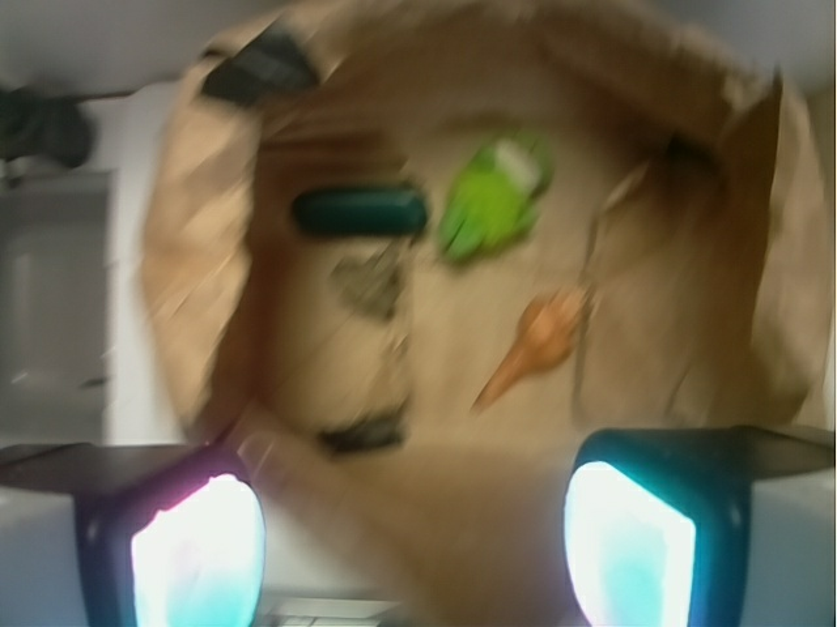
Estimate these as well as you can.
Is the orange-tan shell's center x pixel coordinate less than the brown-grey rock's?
No.
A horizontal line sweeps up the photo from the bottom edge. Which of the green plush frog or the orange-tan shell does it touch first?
The orange-tan shell.
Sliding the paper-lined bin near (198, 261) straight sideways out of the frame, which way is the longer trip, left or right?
Right.
